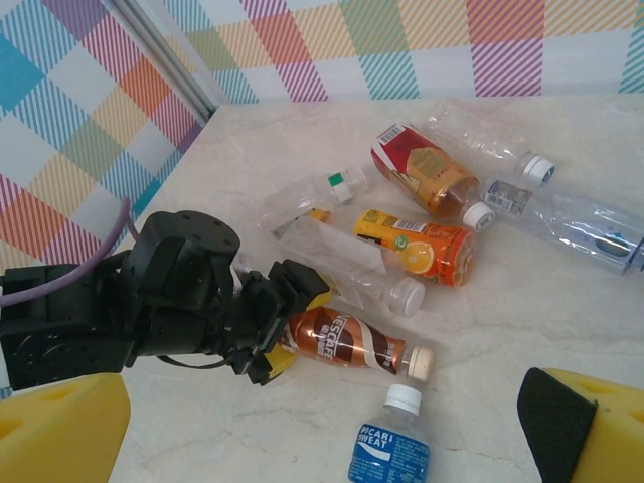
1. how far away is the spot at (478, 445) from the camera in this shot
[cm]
Roughly 34.9 cm from the viewpoint.
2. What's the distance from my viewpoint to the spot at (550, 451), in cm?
The camera is 8.2 cm from the spot at (550, 451).
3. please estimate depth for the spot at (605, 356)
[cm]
About 34.8 cm.
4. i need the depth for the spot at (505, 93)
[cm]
Roughly 56.7 cm from the viewpoint.
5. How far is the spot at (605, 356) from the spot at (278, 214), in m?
Around 0.388 m, point to point.
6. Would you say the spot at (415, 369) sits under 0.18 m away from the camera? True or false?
false
